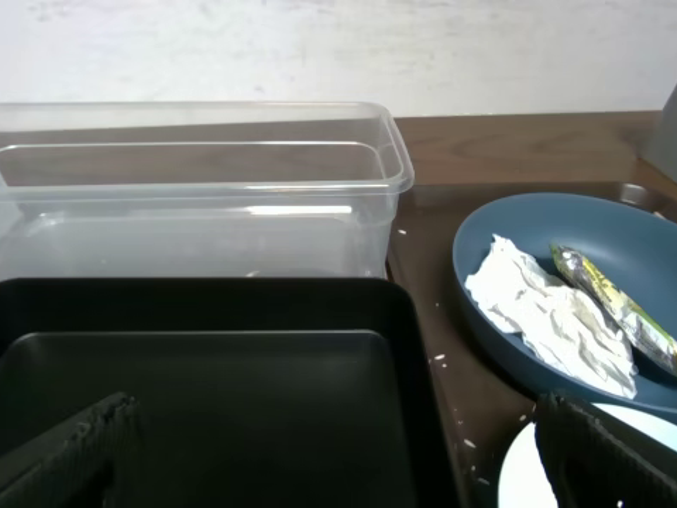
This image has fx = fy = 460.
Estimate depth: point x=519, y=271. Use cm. It's about 32.9 cm away.
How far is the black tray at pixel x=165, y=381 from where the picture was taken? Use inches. That's 10.8 in.
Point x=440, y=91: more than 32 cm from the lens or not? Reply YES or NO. YES
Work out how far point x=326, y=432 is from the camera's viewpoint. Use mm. Roughly 252 mm from the viewpoint.
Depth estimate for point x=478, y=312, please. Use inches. The camera is 10.7 in from point x=478, y=312.
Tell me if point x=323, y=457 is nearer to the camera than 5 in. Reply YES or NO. NO
